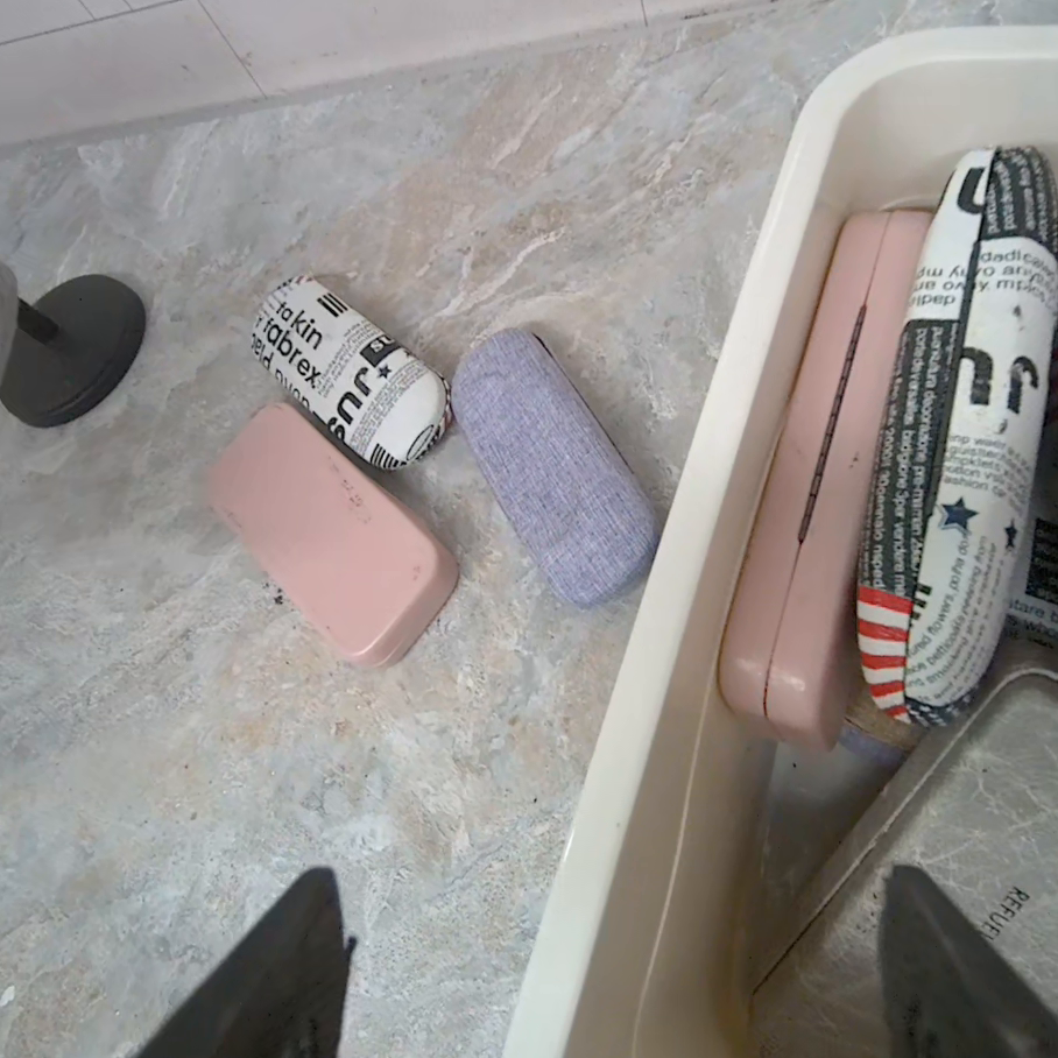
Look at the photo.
- the pink case seen at [343, 545] distance to camera: 40.9 cm
- estimated width of the pink case seen at [343, 545]: 6.9 cm
